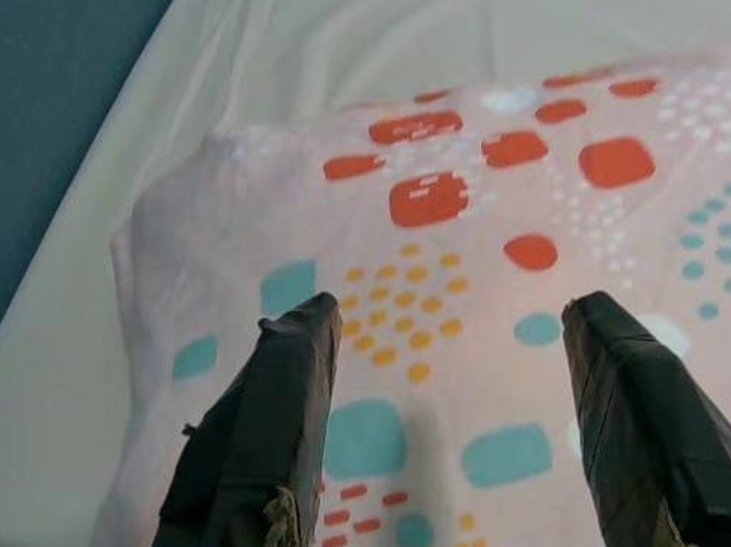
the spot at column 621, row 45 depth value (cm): 52.9
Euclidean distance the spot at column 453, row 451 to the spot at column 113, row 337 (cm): 33.5
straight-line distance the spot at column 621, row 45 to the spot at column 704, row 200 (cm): 36.1
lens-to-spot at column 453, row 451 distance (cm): 20.2
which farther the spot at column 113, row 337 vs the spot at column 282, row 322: spot at column 113, row 337
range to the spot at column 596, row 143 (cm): 26.3
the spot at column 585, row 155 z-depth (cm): 26.0
